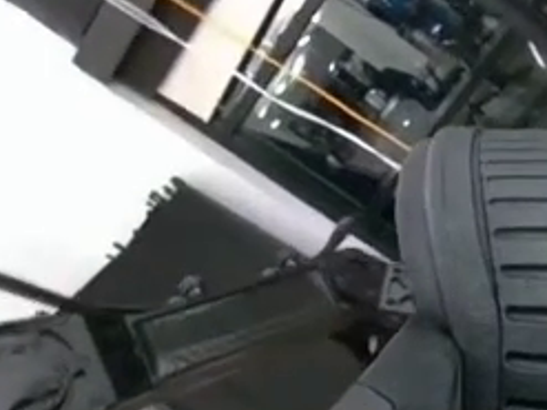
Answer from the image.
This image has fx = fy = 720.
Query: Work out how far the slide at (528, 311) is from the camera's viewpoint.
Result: 0.08 m
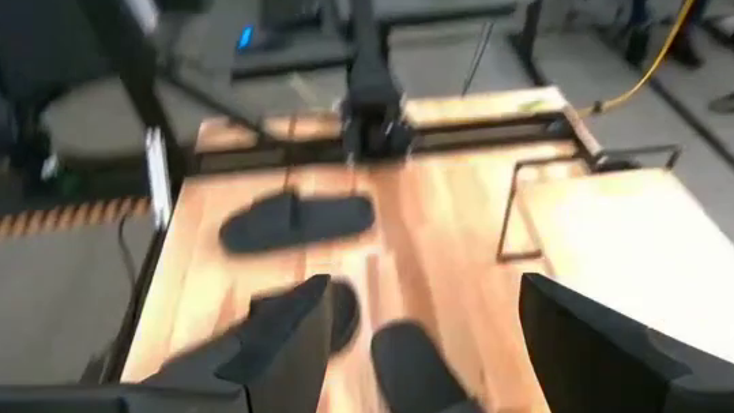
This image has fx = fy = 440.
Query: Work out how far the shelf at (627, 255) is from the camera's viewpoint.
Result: 0.46 m
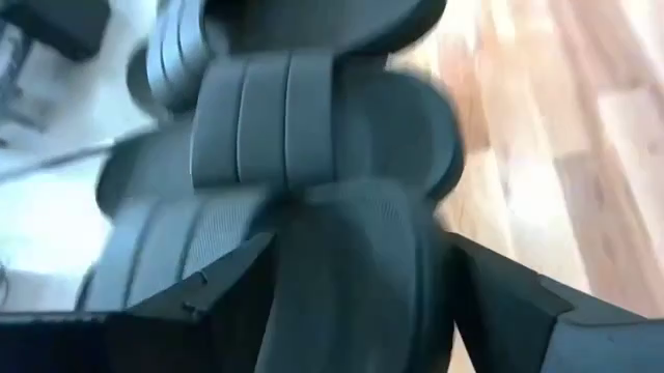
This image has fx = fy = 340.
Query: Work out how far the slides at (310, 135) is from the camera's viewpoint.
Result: 0.15 m
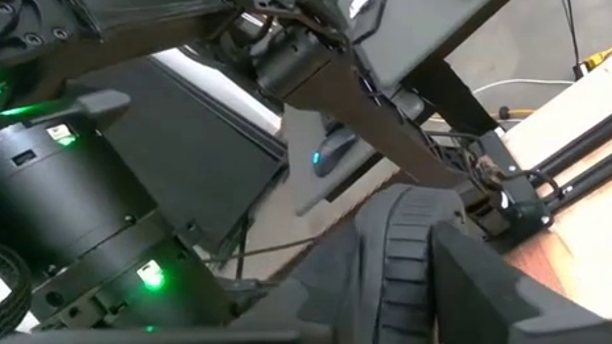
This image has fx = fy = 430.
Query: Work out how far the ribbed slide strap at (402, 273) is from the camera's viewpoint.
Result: 0.09 m
